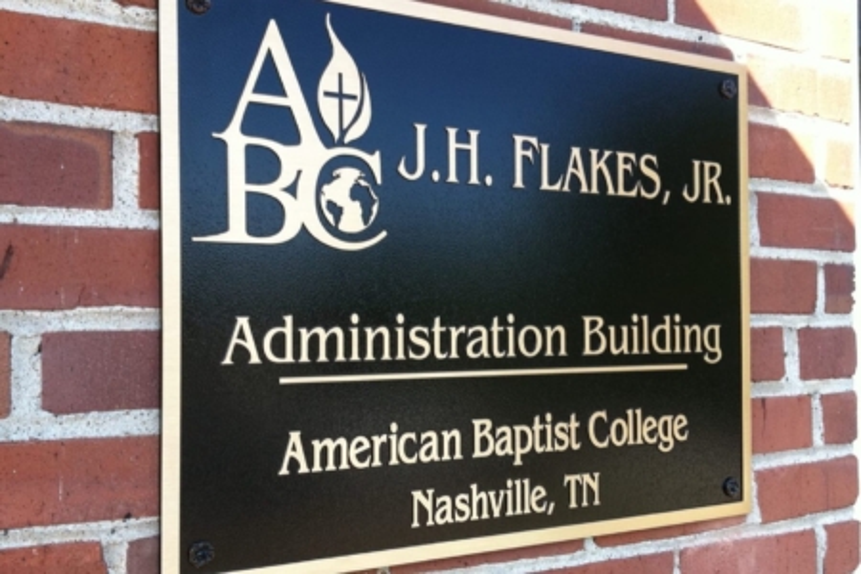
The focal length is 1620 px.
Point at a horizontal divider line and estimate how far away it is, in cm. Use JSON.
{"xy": [486, 375], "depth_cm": 129.6}
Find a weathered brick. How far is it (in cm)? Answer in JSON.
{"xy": [657, 41], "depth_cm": 142.0}
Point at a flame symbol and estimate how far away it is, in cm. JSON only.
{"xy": [343, 94], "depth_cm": 123.2}
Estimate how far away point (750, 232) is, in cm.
147.0
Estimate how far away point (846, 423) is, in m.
1.546
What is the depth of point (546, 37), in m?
1.336
